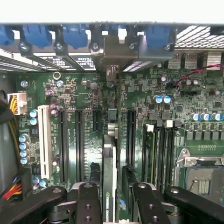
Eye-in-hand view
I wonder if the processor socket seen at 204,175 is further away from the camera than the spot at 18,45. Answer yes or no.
yes
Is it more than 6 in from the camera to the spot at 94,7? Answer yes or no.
no
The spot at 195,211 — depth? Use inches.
about 3.4 in
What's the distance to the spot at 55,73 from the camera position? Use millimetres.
about 210 mm
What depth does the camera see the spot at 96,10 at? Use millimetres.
about 62 mm
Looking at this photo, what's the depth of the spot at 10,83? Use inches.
about 8.1 in
